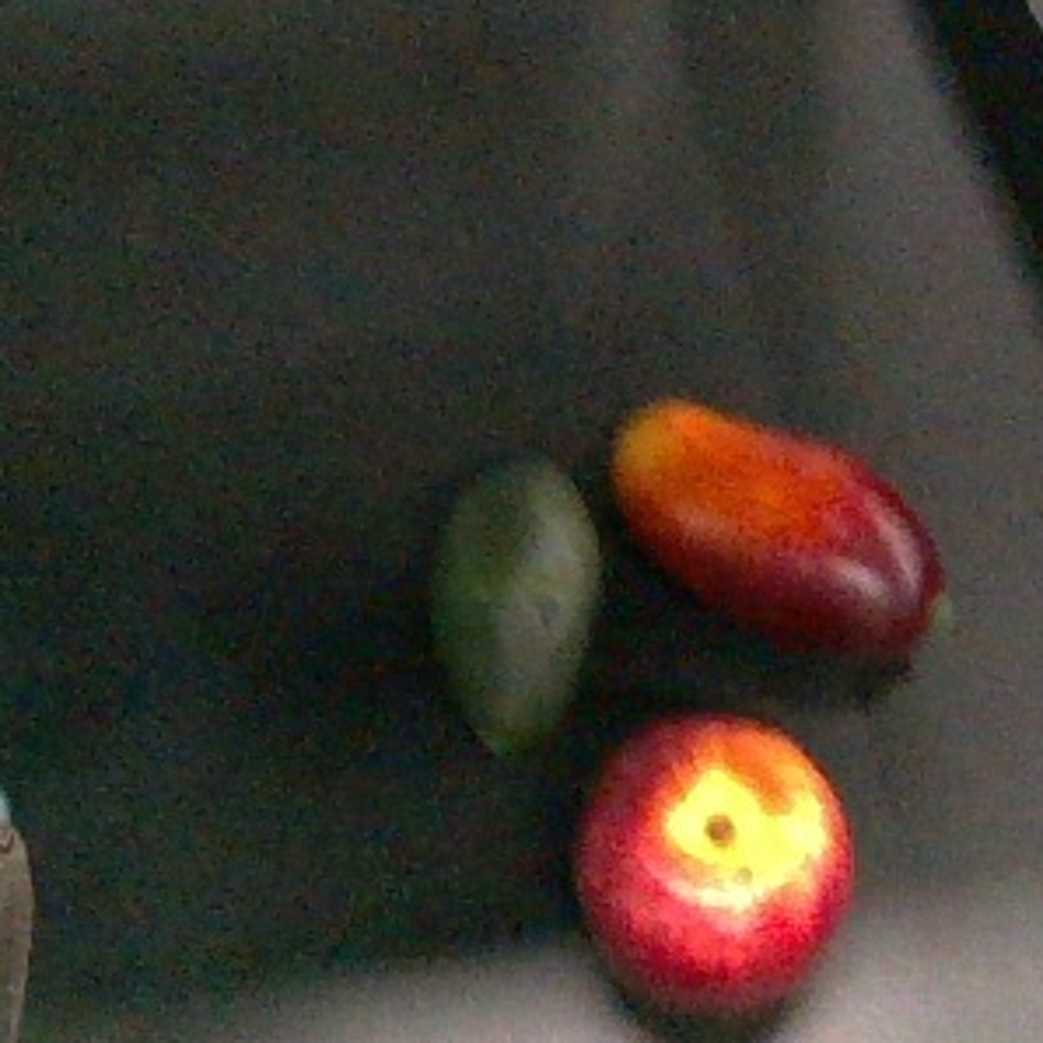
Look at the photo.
Edge to edge, the long red-orange mango at (782, 523) spans 2.5 in.
The width of the dark green mango at (512, 596) is 2.2 in.
Physically, the dark green mango at (512, 596) is about 3.9 in in length.
The true length of the long red-orange mango at (782, 523), not its pixel size, is 4.5 in.
